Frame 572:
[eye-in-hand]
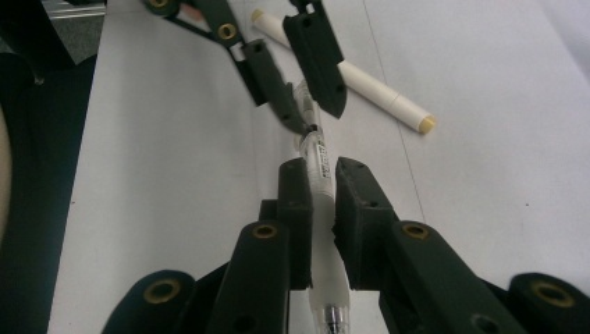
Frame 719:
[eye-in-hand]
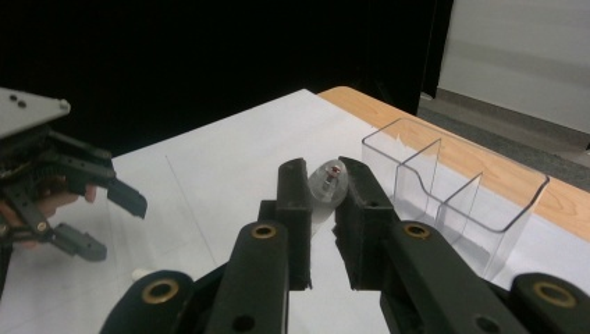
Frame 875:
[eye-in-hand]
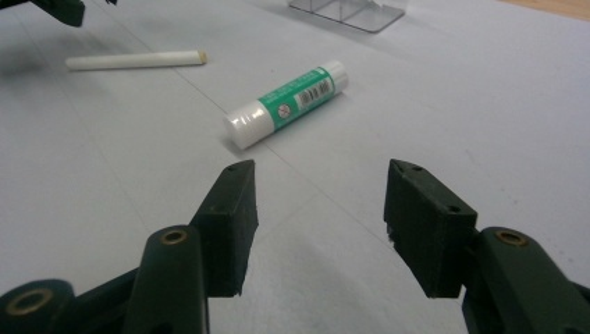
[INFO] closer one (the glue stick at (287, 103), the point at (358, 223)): the point at (358, 223)
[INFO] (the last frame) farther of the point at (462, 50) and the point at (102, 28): the point at (102, 28)
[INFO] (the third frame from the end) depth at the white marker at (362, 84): 20 cm
